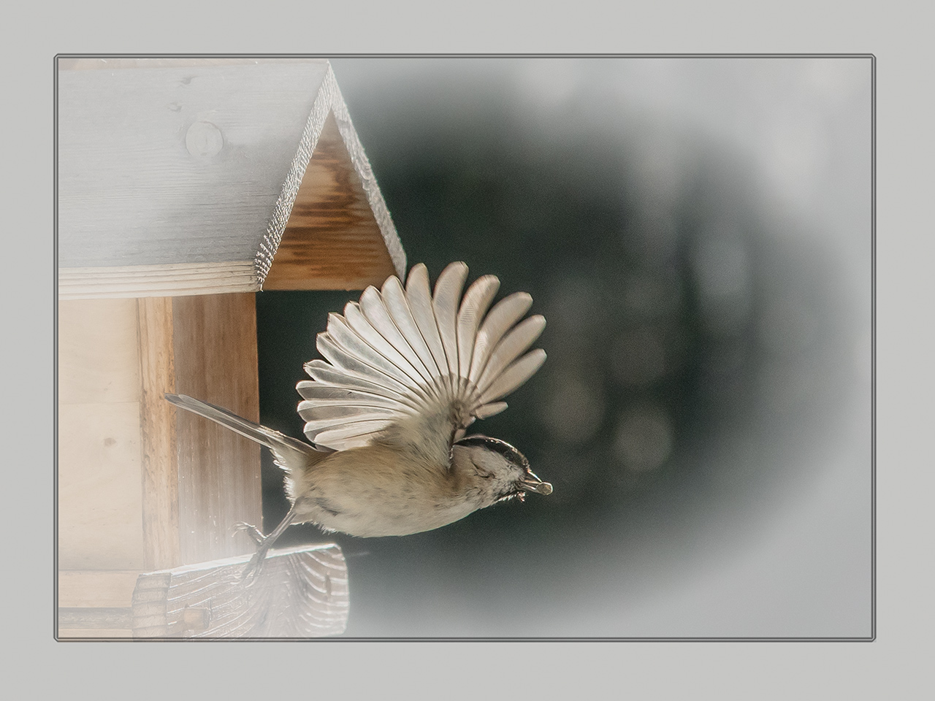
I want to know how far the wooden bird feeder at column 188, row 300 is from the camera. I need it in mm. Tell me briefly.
Depth: 356 millimetres.
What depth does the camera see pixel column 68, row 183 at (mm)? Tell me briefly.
Looks like 358 millimetres.
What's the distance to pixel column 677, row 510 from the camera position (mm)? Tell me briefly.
Maybe 371 millimetres.
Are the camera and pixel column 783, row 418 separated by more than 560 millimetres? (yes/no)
no
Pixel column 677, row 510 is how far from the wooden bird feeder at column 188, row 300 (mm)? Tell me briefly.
Approximately 170 millimetres.
